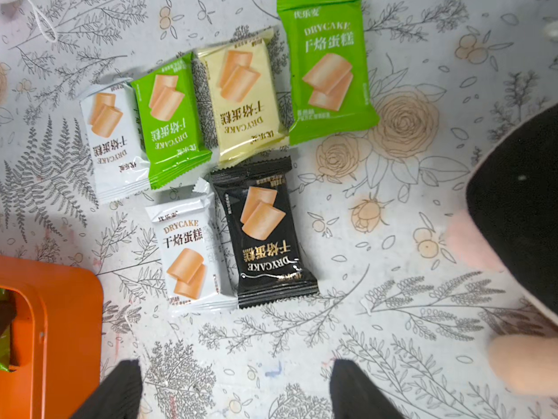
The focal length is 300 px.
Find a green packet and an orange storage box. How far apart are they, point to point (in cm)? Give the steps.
Green packet: at (321, 16), depth ~ 18.1 cm
Orange storage box: at (36, 396), depth ~ 19.9 cm
Offset in the image plane ~ 29.0 cm
Depth offset = 19.9 - 18.1 = 1.8 cm
Straight-line distance = sqrt(offset in the image plane**2 + depth offset**2) = sqrt(29.0**2 + 1.8**2) = 29.1 cm
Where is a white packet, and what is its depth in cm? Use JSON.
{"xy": [107, 101], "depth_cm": 23.0}
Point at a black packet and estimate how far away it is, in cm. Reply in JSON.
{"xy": [276, 276], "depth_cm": 19.1}
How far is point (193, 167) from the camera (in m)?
0.207
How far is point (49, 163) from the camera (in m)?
0.271
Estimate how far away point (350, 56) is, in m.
0.178
